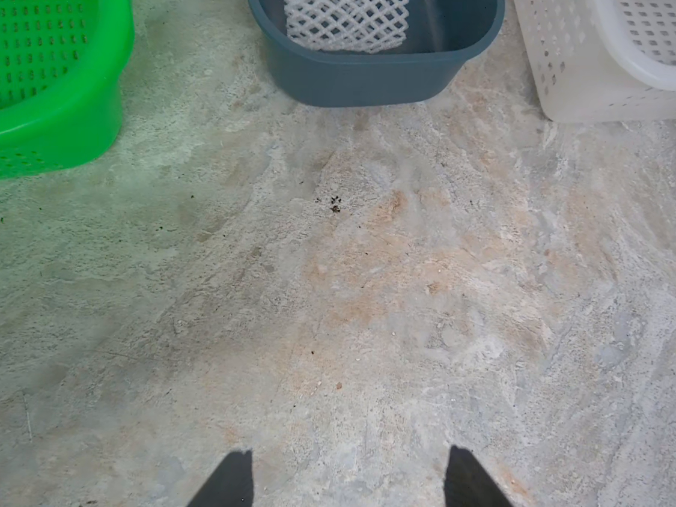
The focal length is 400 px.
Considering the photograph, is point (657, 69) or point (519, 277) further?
point (519, 277)

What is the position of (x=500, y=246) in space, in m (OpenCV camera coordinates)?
(0.113, -0.005, 0.278)

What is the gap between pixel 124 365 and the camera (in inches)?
9.22

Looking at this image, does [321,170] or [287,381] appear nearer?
[287,381]

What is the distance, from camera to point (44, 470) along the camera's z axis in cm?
22.0

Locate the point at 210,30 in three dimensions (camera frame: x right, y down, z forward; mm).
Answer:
(-90, -149, 282)

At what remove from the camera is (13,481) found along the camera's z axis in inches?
8.56

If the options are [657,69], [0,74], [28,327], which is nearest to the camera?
[657,69]

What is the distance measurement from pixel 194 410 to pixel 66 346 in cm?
7.8

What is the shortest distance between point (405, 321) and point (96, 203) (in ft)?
0.663

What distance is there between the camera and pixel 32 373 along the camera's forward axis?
0.749 feet

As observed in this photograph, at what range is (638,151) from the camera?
308 mm

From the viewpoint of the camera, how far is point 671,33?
1.077 ft

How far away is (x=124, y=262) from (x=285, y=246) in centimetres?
9.4

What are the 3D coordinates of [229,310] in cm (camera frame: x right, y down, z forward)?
(-6.5, 3.2, 24.7)

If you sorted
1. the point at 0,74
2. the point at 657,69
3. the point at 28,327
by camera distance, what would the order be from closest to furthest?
1. the point at 657,69
2. the point at 28,327
3. the point at 0,74

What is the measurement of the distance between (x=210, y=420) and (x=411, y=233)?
0.161 metres

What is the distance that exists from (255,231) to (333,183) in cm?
5.9

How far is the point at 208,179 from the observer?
26.0 cm

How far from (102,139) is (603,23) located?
11.33 inches

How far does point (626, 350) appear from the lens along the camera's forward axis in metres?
0.275

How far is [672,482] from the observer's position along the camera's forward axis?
26.3cm
